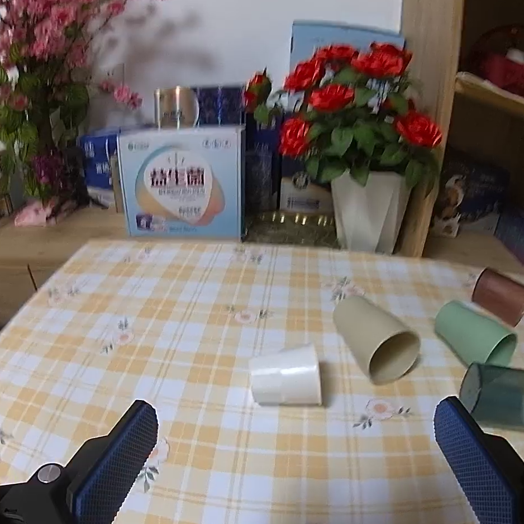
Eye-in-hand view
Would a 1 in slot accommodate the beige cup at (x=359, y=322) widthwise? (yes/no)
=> No.
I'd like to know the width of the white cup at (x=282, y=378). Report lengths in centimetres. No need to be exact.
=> Around 7 cm across.
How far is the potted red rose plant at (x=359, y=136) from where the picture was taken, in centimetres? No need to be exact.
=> About 45 cm from the camera.
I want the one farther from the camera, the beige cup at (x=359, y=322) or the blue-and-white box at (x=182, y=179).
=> It's the blue-and-white box.
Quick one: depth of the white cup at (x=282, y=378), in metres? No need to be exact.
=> 0.32 m or so.
